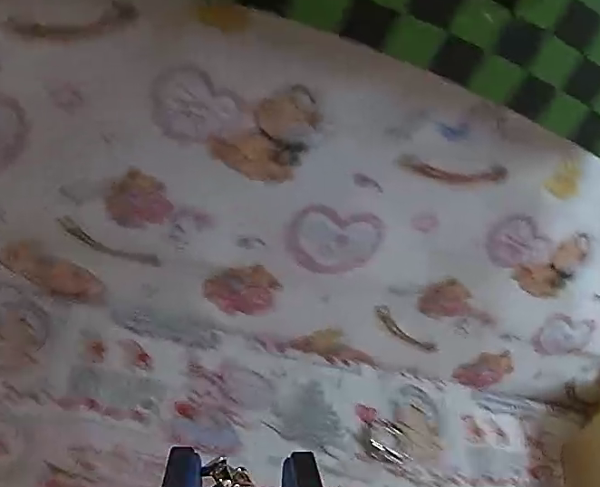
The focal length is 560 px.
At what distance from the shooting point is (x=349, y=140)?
179mm

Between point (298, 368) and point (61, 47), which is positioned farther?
point (298, 368)

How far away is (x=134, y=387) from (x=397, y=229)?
113mm

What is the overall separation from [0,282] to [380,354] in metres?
0.171

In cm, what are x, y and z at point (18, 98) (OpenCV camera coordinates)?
(-8.7, -4.9, 15.6)

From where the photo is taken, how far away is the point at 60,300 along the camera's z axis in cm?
20.9

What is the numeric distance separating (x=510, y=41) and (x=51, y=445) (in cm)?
18.6

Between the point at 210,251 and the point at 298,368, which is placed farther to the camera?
the point at 298,368

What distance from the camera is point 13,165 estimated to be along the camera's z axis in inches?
6.74

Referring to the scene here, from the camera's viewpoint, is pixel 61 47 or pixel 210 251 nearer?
pixel 61 47

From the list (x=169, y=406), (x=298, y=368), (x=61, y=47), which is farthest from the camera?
(x=298, y=368)

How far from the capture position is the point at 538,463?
0.251 metres

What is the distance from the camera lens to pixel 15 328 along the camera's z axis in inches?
7.53

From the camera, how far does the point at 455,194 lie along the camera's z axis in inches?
7.71

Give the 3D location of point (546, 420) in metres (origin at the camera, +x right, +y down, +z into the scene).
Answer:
(0.139, 0.092, 0.276)

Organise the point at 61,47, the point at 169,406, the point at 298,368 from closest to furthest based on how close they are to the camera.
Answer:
1. the point at 61,47
2. the point at 169,406
3. the point at 298,368

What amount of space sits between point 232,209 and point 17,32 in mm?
94

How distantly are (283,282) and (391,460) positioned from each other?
0.285 feet

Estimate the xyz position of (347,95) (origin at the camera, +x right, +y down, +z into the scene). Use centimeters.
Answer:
(1.5, -4.6, 16.8)

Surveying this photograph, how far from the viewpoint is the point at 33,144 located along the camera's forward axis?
0.550 ft

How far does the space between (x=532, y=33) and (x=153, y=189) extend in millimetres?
129

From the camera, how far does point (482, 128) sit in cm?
17.8

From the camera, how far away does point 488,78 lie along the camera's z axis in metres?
0.144
